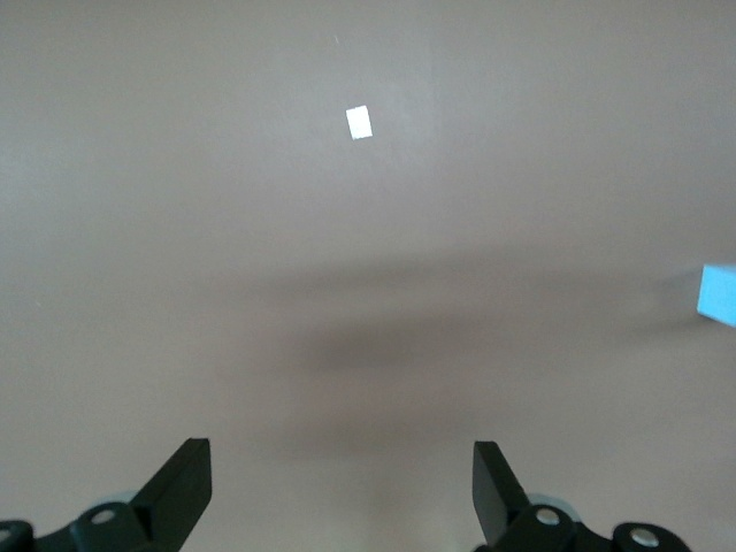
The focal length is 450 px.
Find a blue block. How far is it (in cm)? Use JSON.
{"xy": [718, 292], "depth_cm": 53.1}
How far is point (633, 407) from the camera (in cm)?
59.4
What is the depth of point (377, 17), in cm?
48.4
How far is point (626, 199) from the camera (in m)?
0.53
